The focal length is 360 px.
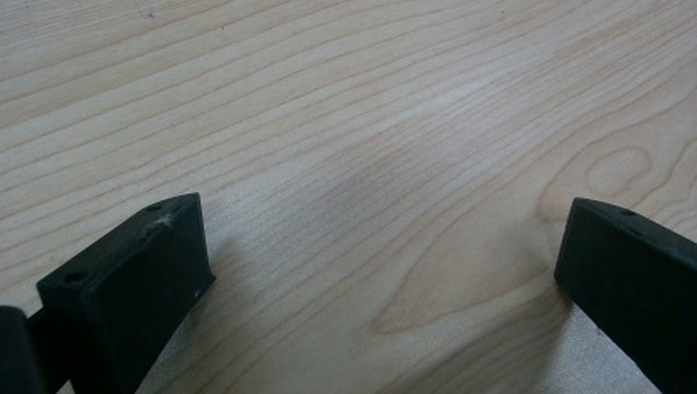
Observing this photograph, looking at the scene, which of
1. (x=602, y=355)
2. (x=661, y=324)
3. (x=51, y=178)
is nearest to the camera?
(x=661, y=324)

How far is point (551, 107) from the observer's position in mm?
121

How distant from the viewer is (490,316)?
0.307 ft

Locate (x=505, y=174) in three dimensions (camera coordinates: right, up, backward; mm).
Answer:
(49, 7, -110)

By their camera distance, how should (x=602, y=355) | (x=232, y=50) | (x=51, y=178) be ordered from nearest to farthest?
(x=602, y=355), (x=51, y=178), (x=232, y=50)

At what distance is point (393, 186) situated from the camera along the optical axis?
0.109 meters

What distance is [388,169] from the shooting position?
11.1 cm

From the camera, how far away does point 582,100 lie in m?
0.122

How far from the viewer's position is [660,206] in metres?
0.106

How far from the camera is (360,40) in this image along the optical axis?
0.437 feet

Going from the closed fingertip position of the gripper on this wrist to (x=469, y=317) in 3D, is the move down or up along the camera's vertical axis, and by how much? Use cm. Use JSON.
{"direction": "down", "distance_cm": 2.4}

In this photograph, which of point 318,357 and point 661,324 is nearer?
point 661,324

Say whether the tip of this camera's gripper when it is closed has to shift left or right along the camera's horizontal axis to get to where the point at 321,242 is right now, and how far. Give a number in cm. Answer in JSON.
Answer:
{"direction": "left", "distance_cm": 1.7}

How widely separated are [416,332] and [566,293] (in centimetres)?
4.1

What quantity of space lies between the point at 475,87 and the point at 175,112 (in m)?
0.104

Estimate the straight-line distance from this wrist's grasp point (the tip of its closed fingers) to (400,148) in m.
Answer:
0.024

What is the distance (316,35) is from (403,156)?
6.0 cm

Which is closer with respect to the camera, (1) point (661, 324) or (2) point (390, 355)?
(1) point (661, 324)

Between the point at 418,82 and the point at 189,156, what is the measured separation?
0.264ft

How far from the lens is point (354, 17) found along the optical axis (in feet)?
0.452

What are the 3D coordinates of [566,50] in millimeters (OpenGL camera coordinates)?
(81, 55, -131)

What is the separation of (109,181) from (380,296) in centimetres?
8.9

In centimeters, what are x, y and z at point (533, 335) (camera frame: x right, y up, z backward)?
(4.8, -3.6, -9.2)

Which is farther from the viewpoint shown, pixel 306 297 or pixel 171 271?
pixel 306 297

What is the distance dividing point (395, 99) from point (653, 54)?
98 mm

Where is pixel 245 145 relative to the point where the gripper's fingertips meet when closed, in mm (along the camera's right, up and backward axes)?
(-43, 24, -1)

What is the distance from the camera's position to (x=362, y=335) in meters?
0.092
